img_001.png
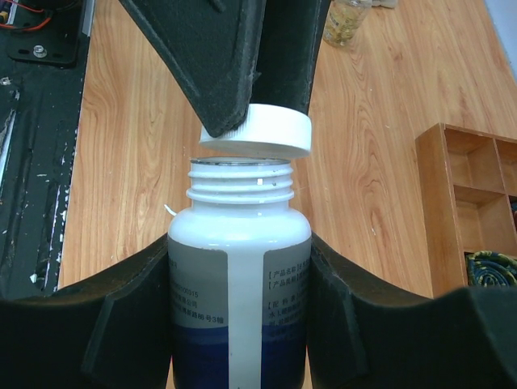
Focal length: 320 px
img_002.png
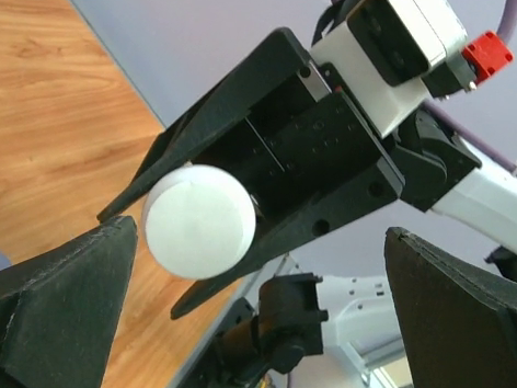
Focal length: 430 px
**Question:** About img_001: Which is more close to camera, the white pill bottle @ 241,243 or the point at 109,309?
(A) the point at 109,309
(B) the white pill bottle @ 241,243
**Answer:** (A) the point at 109,309

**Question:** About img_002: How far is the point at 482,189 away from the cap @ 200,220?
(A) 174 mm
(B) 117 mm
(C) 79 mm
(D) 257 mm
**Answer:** (D) 257 mm

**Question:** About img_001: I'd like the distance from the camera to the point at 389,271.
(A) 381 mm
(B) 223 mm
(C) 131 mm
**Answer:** (A) 381 mm

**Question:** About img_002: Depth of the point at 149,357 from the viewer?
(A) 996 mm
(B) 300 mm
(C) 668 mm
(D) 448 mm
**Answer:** (D) 448 mm

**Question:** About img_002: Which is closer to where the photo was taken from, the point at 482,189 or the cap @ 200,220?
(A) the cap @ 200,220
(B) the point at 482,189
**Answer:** (A) the cap @ 200,220

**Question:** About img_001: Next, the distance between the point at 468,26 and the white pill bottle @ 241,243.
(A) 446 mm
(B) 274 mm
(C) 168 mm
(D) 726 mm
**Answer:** (D) 726 mm

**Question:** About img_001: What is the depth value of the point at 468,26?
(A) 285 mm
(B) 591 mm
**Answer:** (B) 591 mm

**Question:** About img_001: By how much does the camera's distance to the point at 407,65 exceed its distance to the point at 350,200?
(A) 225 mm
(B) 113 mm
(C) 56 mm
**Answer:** (B) 113 mm

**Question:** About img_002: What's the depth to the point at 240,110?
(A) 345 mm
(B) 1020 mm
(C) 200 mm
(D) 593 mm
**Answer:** (C) 200 mm

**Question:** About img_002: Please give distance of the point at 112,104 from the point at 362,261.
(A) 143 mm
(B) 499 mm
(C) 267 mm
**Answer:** (B) 499 mm

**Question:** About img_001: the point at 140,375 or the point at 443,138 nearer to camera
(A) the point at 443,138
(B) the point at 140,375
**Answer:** (B) the point at 140,375

